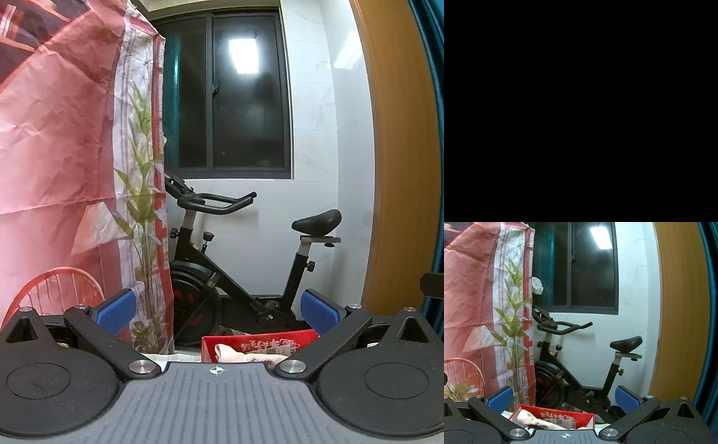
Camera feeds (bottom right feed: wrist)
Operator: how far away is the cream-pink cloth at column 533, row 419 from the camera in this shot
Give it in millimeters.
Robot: 476
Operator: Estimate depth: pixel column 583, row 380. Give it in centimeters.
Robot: 151.4
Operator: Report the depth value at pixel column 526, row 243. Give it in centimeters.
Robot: 100.6
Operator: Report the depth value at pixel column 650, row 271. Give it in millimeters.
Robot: 1108
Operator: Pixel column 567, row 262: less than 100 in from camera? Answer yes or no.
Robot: Yes
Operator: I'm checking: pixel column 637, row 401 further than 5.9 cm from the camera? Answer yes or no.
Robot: Yes
